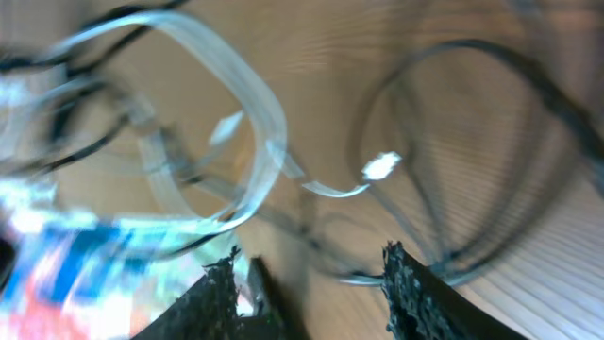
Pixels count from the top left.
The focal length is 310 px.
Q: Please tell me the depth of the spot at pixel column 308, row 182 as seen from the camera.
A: 47.6 cm
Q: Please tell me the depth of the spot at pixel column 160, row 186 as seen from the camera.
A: 90.5 cm
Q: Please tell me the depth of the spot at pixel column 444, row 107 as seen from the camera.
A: 25.0 cm
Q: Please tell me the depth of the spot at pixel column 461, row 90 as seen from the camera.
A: 23.5 cm
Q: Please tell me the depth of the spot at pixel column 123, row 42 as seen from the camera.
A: 78.6 cm
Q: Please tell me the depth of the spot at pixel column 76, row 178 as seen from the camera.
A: 81.9 cm
